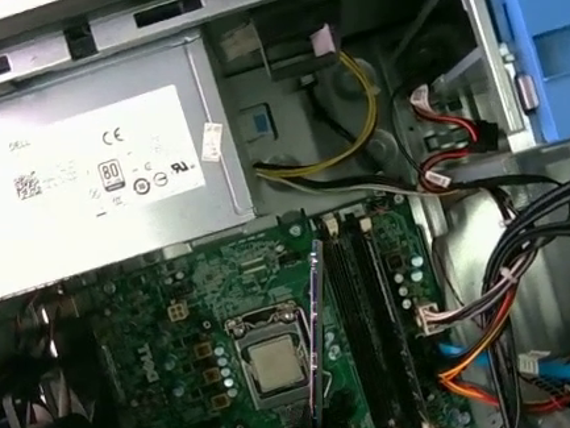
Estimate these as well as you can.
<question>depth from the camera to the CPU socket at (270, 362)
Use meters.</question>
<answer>0.346 m.</answer>
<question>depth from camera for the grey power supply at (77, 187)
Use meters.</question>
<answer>0.211 m.</answer>
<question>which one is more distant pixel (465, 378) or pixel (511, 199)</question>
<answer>Pixel (465, 378).</answer>
